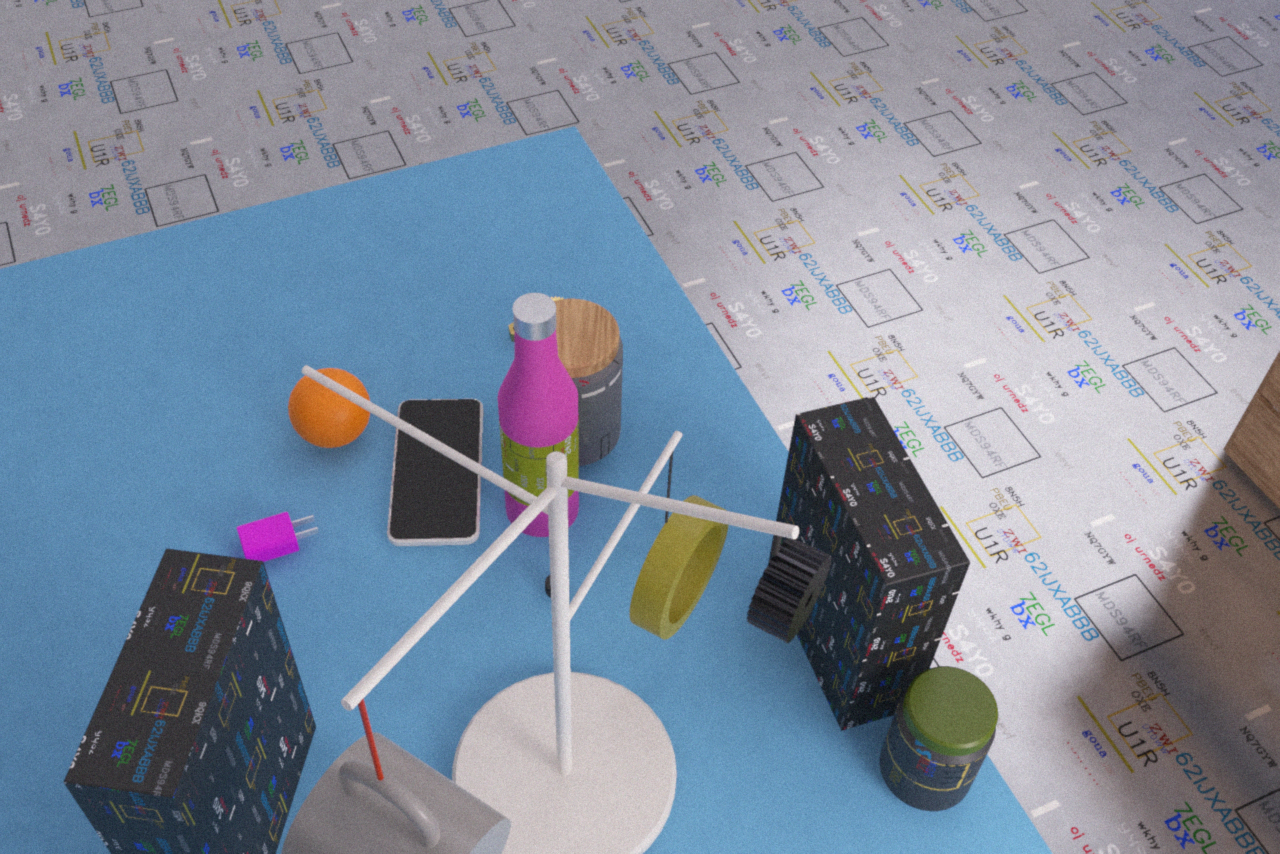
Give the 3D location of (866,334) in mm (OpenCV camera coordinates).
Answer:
(415, -169, 2470)

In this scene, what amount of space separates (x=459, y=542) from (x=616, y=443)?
0.532ft

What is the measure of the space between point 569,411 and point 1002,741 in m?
1.209

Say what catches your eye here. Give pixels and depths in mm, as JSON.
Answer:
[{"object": "gear", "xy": [788, 589], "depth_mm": 628}, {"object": "jar", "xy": [939, 738], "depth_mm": 879}]

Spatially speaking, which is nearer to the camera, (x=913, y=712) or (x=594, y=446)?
(x=913, y=712)

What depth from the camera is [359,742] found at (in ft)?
2.326

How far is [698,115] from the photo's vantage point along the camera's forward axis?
2875mm

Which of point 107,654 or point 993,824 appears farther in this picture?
point 107,654

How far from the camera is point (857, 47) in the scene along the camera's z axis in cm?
305.4

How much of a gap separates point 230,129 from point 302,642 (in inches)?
79.75

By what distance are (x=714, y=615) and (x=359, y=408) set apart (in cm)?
33.8

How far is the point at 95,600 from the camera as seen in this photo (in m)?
1.040

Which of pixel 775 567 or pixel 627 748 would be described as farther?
pixel 627 748

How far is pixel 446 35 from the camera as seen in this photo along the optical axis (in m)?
3.034

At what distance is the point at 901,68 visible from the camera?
3007 millimetres

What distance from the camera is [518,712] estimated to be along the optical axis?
97.5 cm

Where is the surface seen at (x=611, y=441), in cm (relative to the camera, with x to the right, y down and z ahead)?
(-2.4, 1.2, 113.4)

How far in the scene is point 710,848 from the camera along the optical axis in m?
0.928
